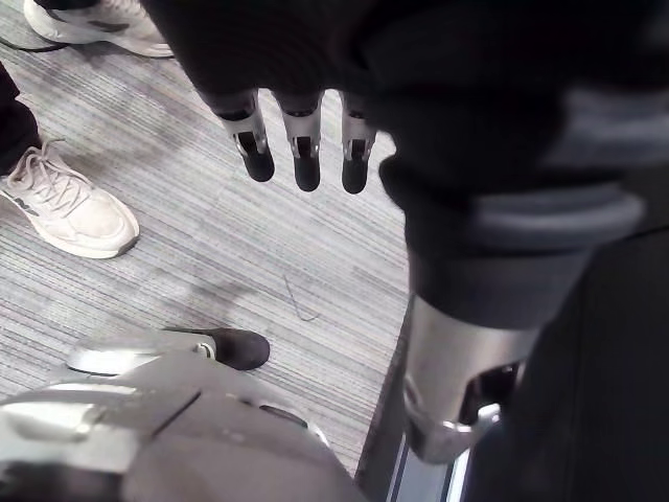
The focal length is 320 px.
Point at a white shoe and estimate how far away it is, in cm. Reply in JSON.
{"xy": [82, 220], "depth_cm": 46.6}
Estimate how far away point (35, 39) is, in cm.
54.3
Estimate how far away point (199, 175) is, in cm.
59.7
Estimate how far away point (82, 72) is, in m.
0.565
